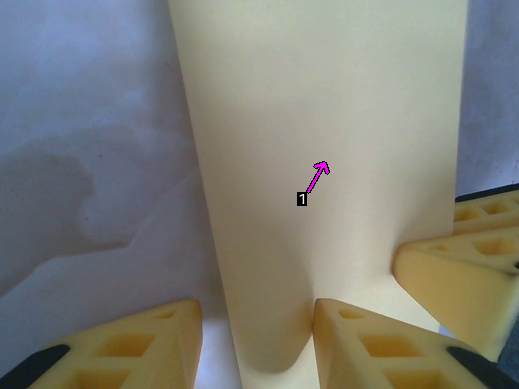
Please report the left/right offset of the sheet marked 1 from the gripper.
About 0.8 in to the right.
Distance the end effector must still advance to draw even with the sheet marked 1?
Estimated 0.9 in.
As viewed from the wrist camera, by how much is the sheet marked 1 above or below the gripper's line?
1.5 in up in the tool frame.
